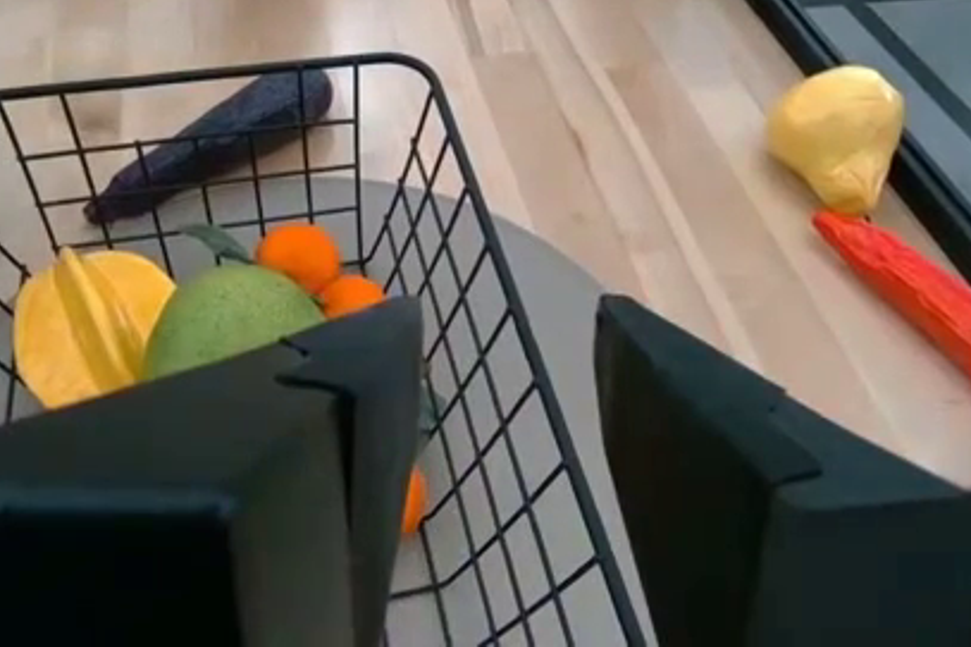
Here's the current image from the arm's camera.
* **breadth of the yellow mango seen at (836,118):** 7 centimeters
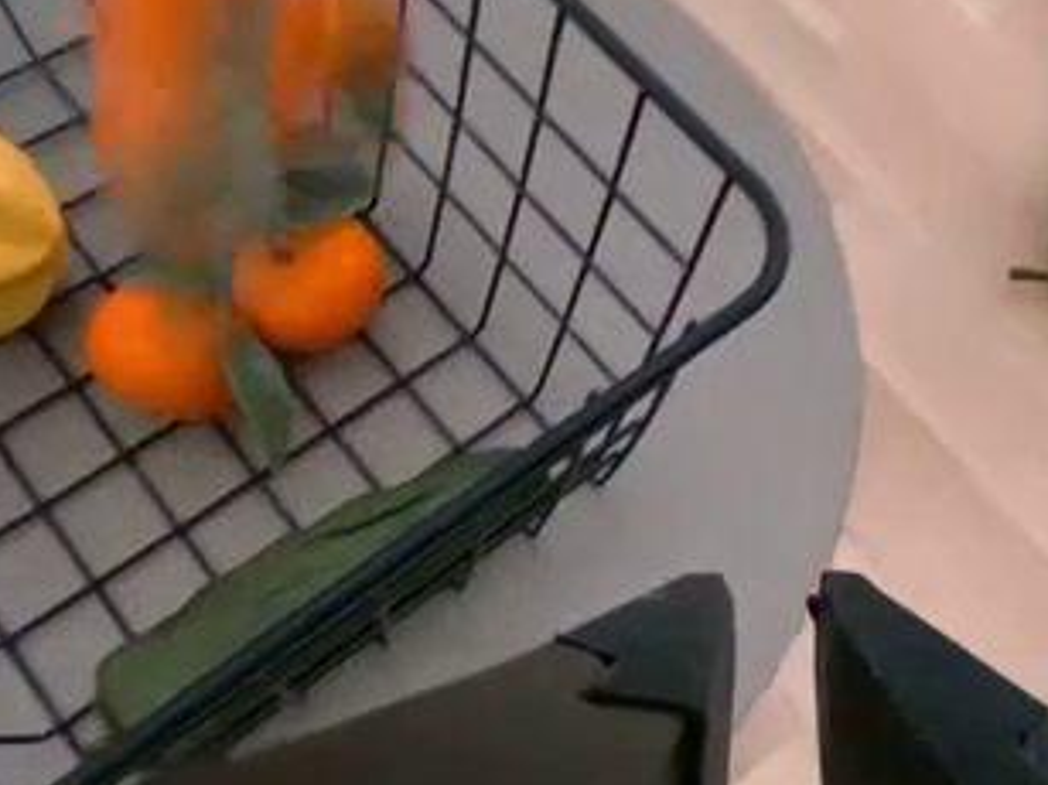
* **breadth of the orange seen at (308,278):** 4 centimeters
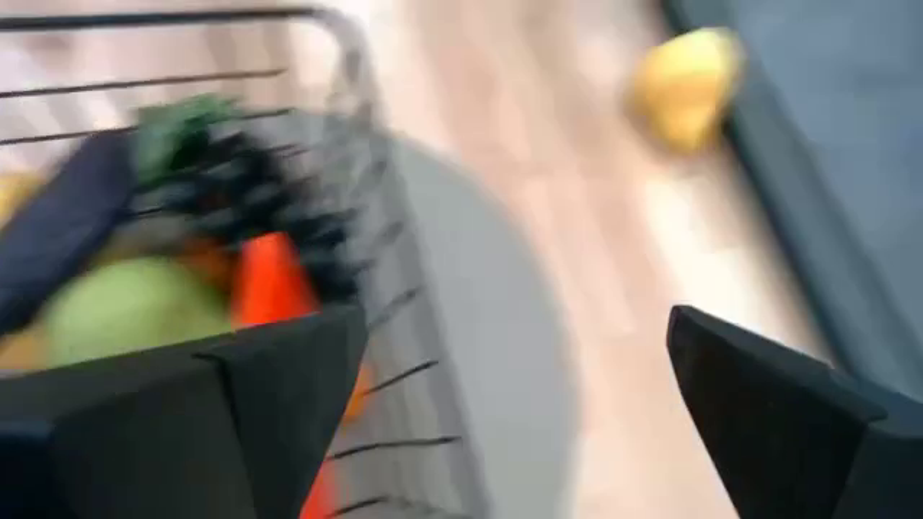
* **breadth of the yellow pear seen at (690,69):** 7 centimeters
